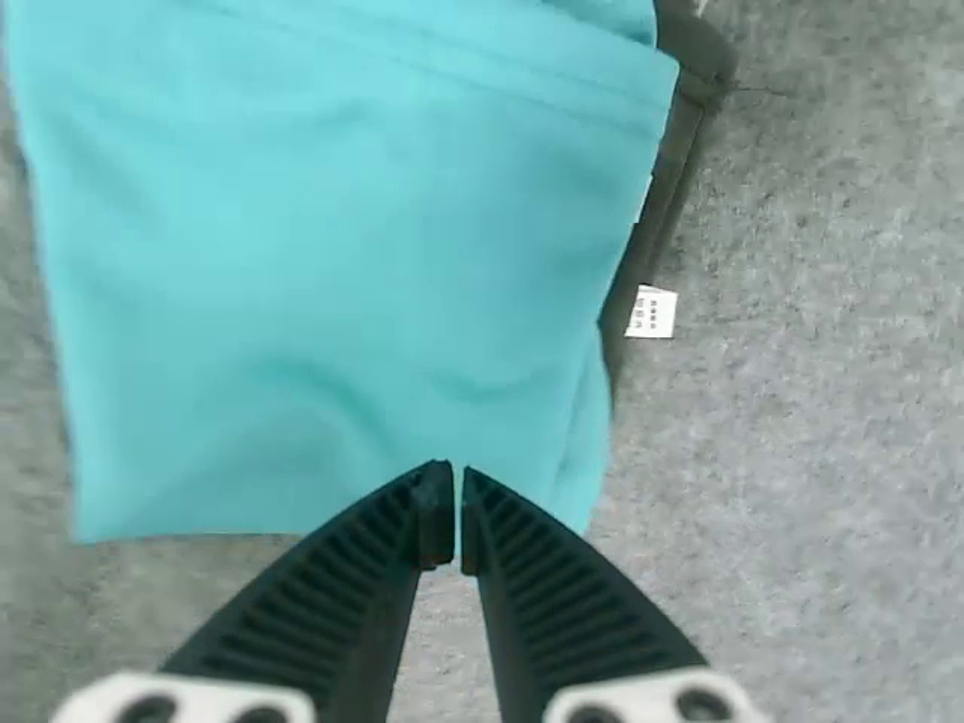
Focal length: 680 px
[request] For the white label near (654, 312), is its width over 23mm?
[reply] no
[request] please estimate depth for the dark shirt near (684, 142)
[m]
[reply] About 0.193m from the camera.
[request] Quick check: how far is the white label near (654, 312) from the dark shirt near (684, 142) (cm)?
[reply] Just about 4.9cm.
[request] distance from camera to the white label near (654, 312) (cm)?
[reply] I'd estimate 20.0cm.
